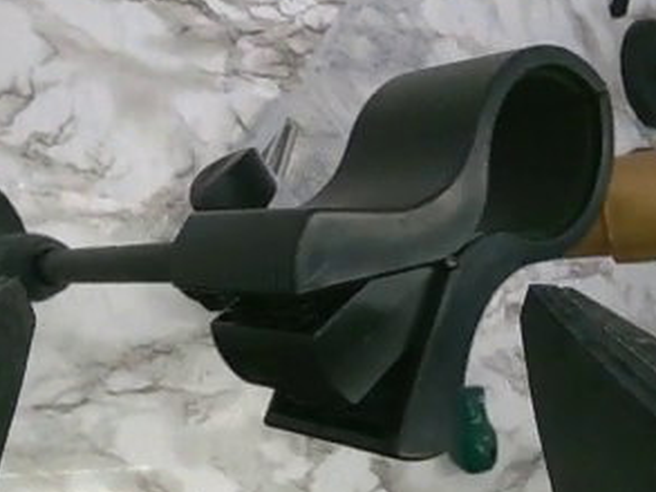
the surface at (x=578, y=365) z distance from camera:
11.9 centimetres
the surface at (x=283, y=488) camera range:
54.8 centimetres
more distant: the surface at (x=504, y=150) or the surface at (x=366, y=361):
the surface at (x=504, y=150)
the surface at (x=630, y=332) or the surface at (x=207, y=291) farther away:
the surface at (x=207, y=291)
